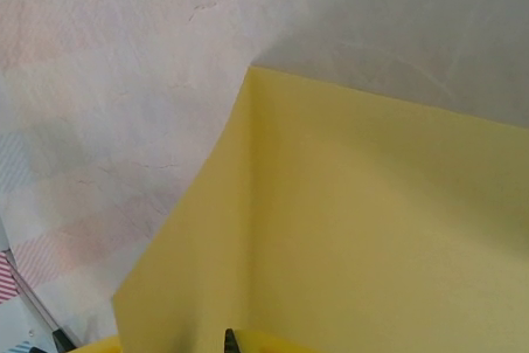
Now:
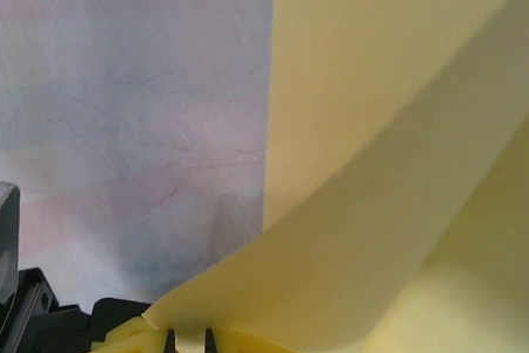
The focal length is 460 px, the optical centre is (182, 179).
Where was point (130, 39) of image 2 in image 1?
[143, 133]
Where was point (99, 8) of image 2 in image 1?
[116, 105]
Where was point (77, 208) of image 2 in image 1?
[112, 254]
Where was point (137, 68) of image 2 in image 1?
[150, 156]
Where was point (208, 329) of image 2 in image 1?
on the gripper
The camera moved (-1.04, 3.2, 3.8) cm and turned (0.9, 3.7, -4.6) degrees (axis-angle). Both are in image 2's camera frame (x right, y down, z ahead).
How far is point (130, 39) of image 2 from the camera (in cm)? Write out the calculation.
Match in image 1: (143, 133)
Lens distortion: small
Without the rotation = (143, 133) rotated by (-0.9, -3.7, 4.6) degrees = (117, 136)
Parallax in y = 136 − 39 = 97 px
Pixels from centre = 136 − 179 = -43 px
Depth = (focal length × move down − pixels from centre × move ahead) / parallax = (460 × 3.2 − (-43) × 3.8) / 97 = (1472 − (-163.4)) / 97 = 1635.4 / 97 = 16.9 cm
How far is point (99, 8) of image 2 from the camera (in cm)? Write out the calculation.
Match in image 1: (116, 105)
Lens distortion: small
Without the rotation = (116, 105) rotated by (-0.9, -3.7, 4.6) degrees = (92, 105)
Parallax in y = 105 − 8 = 97 px
Pixels from centre = 105 − 179 = -74 px
Depth = (focal length × move down − pixels from centre × move ahead) / parallax = (460 × 3.2 − (-74) × 3.8) / 97 = (1472 − (-281.2)) / 97 = 1753.2 / 97 = 18.1 cm
